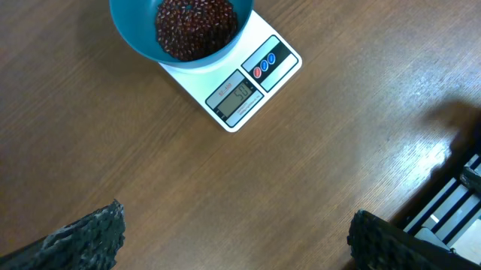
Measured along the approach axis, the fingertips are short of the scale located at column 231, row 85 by 10.8 inches.
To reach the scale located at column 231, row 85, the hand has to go left.
